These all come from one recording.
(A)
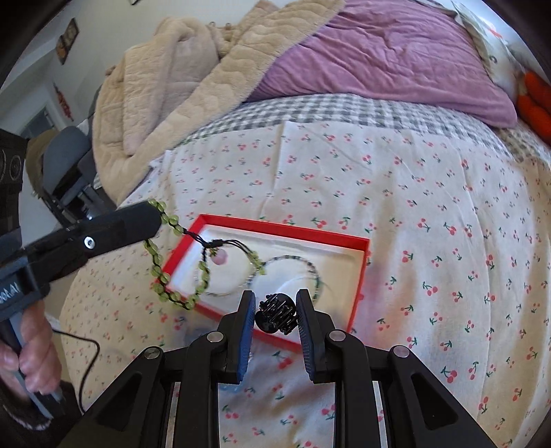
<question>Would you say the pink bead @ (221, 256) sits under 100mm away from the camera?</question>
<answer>No</answer>
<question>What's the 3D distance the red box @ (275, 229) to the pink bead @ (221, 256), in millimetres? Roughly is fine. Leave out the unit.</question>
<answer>60</answer>
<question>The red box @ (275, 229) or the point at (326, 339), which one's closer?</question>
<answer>point at (326, 339)</answer>
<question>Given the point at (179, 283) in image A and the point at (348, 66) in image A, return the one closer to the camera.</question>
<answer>point at (179, 283) in image A</answer>
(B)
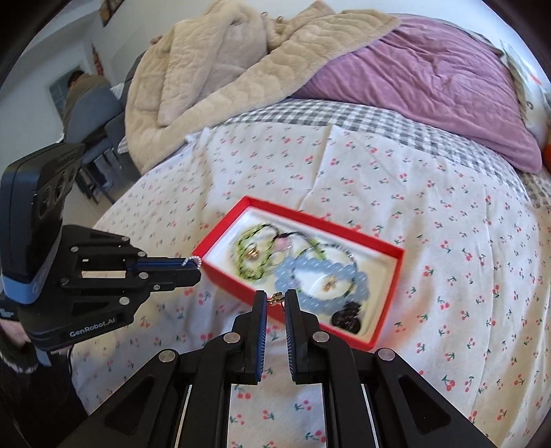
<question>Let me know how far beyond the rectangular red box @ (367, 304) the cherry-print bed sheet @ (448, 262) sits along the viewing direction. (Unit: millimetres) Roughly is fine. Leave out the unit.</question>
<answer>24</answer>
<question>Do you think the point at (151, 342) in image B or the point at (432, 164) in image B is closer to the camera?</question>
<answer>point at (151, 342) in image B</answer>
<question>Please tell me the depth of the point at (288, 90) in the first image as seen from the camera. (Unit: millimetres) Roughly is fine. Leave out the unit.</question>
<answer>450</answer>
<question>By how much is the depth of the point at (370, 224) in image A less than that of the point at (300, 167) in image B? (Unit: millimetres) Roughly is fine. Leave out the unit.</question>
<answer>112</answer>
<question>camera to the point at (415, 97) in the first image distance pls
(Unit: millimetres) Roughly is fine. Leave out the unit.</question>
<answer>328</answer>
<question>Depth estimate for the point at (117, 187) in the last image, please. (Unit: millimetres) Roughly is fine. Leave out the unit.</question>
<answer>1534</answer>
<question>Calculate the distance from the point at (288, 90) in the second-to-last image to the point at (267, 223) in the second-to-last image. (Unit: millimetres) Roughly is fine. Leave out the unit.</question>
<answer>461</answer>
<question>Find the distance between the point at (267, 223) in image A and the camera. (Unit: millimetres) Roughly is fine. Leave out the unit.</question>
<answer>191</answer>
